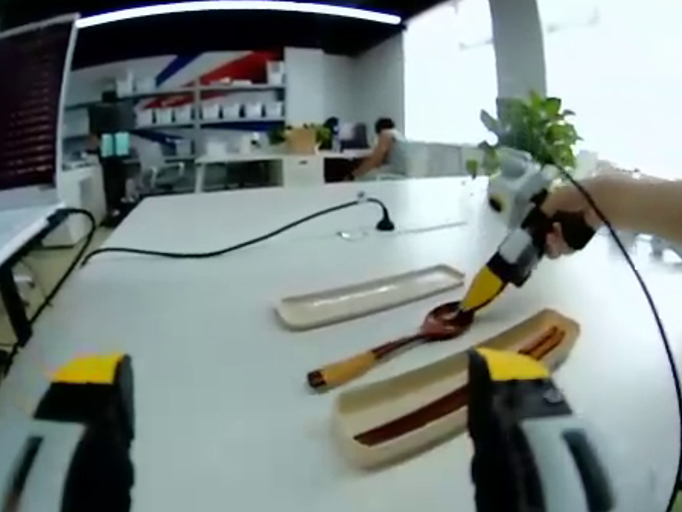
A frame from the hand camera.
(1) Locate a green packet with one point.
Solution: This photo doesn't show any green packet.
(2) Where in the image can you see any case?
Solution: (454, 387)
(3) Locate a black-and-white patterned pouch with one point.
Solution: I don't see a black-and-white patterned pouch.
